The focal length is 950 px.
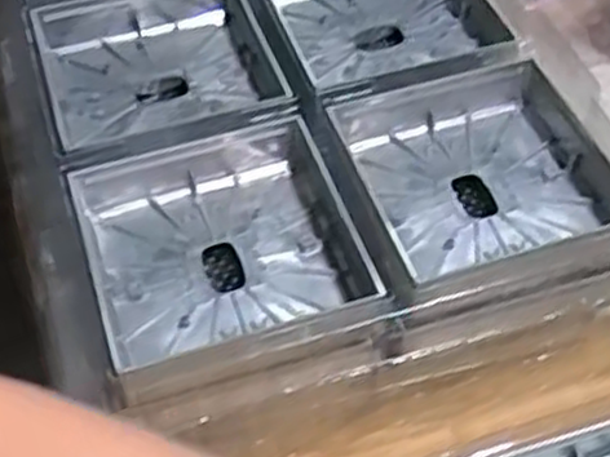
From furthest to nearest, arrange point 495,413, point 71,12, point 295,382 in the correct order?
point 71,12 → point 495,413 → point 295,382

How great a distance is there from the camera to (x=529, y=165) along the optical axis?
1.826 ft

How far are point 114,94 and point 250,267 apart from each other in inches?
6.61

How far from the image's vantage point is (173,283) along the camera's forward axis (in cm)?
50.2

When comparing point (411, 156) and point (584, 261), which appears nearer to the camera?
point (584, 261)

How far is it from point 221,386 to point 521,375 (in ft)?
0.620

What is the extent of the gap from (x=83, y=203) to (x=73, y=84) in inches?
4.30

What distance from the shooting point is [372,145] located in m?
0.572

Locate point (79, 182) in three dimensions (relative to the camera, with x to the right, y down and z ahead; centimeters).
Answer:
(-12.3, -2.5, 51.7)

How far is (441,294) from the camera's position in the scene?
46.1 centimetres

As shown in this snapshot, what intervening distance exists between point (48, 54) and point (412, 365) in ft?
1.038

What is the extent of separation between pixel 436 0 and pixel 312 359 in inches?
12.01

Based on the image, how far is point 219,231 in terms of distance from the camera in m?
0.523

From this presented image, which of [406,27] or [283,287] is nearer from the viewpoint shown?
[283,287]

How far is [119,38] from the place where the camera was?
2.095 feet

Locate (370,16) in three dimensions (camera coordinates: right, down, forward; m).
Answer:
(0.045, -0.147, 0.655)

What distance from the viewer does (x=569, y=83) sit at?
574 millimetres

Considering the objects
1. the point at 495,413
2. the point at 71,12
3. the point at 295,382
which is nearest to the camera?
the point at 295,382

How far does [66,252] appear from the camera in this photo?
1.894 feet

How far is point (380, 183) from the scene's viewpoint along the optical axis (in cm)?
54.9

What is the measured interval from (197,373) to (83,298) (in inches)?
7.24

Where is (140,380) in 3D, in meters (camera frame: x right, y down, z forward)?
(-0.076, 0.070, 0.433)

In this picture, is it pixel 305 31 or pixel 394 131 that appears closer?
pixel 394 131
